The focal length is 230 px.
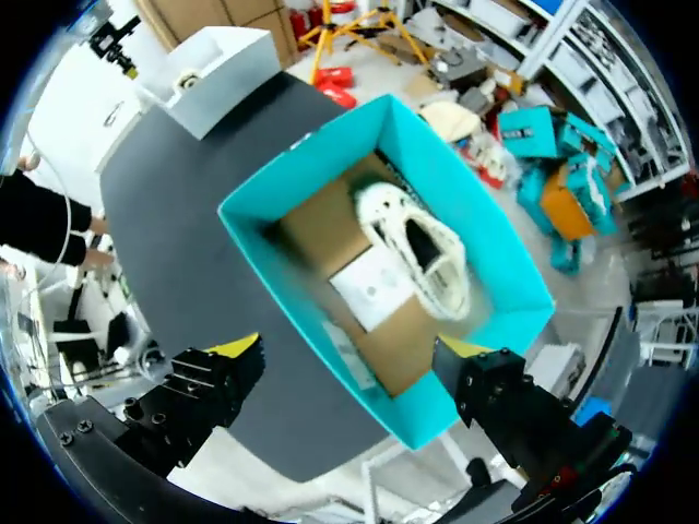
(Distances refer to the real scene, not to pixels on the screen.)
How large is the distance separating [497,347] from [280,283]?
335mm

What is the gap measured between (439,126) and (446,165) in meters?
1.077

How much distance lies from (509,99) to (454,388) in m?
1.846

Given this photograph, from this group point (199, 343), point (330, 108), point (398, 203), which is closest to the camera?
point (398, 203)

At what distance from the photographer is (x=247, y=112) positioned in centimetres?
43.6

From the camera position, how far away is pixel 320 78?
1189 millimetres

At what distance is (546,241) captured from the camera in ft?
3.759

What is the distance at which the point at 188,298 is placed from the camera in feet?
1.257

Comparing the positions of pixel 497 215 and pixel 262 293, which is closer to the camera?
pixel 497 215

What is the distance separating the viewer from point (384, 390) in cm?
35.0

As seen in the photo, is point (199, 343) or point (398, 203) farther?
point (199, 343)

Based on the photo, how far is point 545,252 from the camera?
1141mm

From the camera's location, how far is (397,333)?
38.2cm

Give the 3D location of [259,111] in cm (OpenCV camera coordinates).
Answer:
(-21.4, -34.5, 43.6)

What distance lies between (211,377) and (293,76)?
65.0 cm

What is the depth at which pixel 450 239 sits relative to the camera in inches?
11.89

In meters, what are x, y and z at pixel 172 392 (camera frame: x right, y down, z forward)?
(-0.059, 0.044, 0.049)

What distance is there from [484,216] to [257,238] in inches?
13.16

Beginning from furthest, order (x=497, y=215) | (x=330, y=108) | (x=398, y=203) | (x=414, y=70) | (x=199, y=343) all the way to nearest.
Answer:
1. (x=414, y=70)
2. (x=330, y=108)
3. (x=199, y=343)
4. (x=398, y=203)
5. (x=497, y=215)

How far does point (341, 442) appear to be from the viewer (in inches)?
13.98

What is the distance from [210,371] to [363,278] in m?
0.339

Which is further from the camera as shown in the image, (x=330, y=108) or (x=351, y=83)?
(x=351, y=83)

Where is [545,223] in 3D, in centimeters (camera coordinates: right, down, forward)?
(119.4, -21.7, 103.5)
